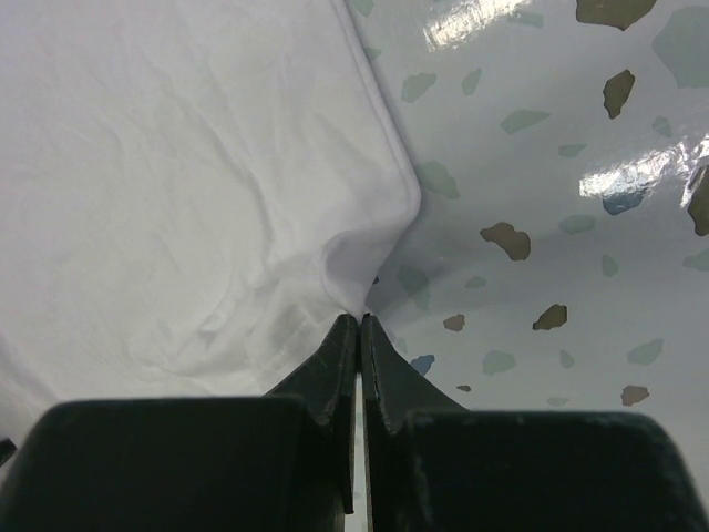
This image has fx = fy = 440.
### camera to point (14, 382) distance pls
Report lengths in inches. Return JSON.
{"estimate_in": 14.4}

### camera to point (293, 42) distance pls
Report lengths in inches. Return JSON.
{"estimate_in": 6.5}

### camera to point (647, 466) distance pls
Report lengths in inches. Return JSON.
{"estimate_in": 1.2}

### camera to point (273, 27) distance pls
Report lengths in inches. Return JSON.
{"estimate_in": 6.5}

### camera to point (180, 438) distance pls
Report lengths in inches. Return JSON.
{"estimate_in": 1.3}

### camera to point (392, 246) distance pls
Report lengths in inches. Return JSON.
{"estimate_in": 7.2}

